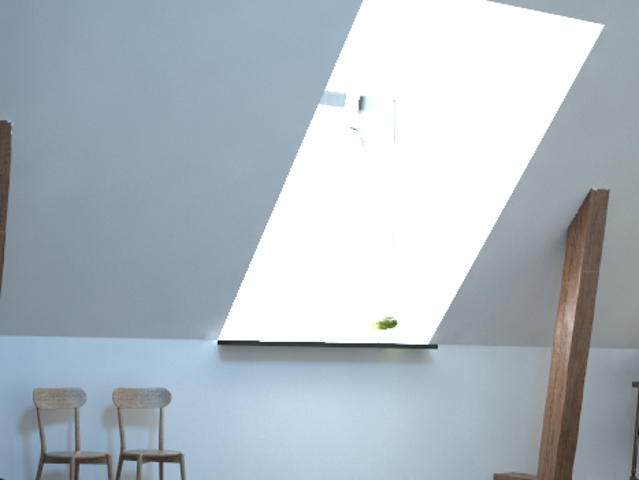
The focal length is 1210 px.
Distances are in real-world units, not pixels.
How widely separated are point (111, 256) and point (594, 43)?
2.70 m

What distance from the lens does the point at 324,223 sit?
23576 millimetres

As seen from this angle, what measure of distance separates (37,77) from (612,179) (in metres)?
3.51

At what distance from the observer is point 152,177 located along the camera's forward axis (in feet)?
18.7

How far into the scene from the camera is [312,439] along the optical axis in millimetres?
6867

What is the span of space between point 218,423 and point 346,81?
7.35ft

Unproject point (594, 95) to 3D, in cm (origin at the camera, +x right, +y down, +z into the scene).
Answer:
(146, -77, 662)

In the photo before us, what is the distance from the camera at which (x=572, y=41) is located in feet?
21.4

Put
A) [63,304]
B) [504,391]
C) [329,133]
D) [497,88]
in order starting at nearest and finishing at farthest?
[63,304]
[497,88]
[504,391]
[329,133]

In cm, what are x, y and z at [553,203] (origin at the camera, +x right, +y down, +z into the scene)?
(133, -21, 703)

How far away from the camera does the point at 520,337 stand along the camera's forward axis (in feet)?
25.3

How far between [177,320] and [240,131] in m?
1.17

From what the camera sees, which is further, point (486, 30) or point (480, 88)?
point (480, 88)

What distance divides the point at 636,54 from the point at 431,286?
1790 mm

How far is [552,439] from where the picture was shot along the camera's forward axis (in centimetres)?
719

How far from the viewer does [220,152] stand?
5.79 metres

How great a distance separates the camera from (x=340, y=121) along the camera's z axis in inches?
515

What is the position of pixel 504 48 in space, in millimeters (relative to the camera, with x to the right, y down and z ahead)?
(1012, -1050, 6826)

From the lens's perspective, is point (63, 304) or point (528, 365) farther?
point (528, 365)

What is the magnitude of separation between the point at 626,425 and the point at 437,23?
3.37m

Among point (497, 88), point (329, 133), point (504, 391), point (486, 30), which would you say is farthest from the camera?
point (329, 133)

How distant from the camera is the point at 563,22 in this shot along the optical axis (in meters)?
6.29

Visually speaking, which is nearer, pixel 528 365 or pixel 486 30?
pixel 486 30
